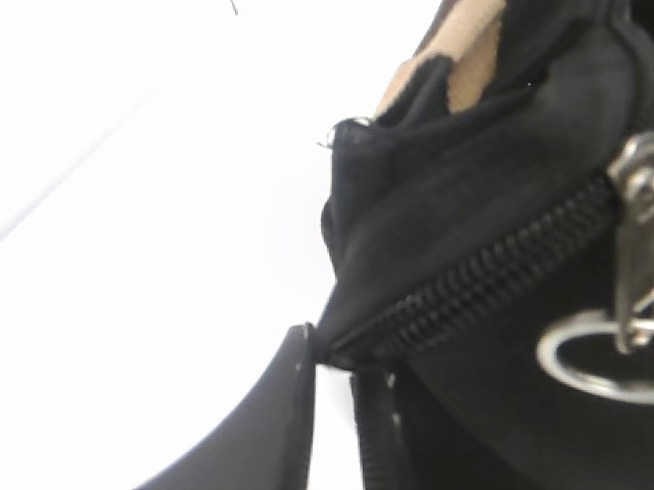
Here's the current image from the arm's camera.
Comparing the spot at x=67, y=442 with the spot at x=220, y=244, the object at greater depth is the spot at x=220, y=244.
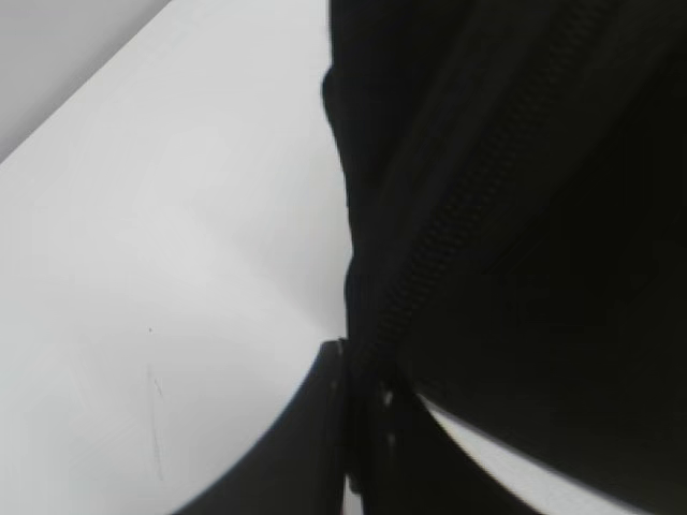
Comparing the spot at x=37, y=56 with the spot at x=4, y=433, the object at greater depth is the spot at x=37, y=56.
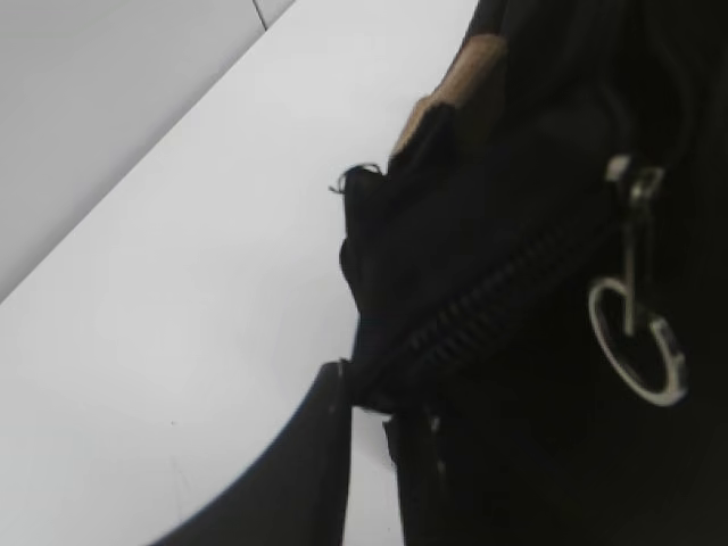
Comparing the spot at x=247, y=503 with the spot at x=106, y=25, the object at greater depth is the spot at x=106, y=25.
